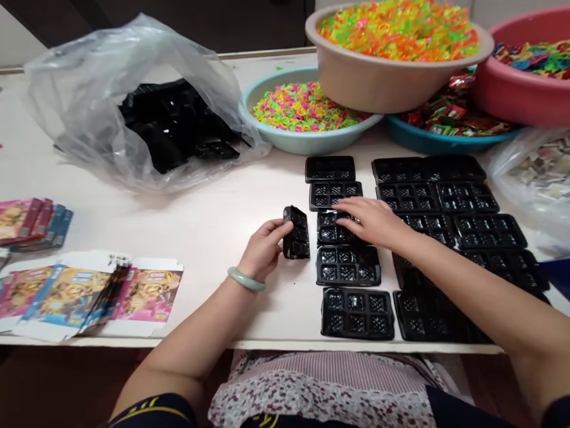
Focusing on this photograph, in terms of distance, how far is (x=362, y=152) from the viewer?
569mm

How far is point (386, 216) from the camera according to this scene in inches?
12.84

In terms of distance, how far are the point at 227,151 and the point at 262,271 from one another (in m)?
0.39

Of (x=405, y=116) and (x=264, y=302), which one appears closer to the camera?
(x=264, y=302)

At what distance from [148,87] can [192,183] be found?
0.888 ft

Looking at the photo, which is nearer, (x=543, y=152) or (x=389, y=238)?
(x=389, y=238)

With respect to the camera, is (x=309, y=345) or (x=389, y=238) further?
(x=309, y=345)

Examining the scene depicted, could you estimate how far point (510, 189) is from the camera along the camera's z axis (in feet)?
1.38

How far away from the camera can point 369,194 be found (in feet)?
1.61

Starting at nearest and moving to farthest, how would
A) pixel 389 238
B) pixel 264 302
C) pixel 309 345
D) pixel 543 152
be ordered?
pixel 389 238, pixel 309 345, pixel 264 302, pixel 543 152

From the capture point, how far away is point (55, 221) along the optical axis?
507mm

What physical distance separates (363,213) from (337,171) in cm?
24.4

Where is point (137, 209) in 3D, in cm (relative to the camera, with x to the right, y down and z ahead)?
(-34.3, -1.1, 52.6)

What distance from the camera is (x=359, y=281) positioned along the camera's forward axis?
38.3 cm

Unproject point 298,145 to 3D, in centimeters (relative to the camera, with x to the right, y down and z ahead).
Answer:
(3.3, -20.8, 52.3)

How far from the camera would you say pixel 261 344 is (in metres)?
0.34

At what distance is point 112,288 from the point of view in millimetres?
412

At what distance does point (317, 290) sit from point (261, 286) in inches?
4.79

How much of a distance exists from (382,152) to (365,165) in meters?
0.07

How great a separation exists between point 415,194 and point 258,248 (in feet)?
1.22

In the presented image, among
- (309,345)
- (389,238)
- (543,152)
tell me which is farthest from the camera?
(543,152)

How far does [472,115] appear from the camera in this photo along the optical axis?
0.48 metres

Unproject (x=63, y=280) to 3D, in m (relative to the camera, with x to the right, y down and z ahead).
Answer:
(-0.411, 0.164, 0.409)
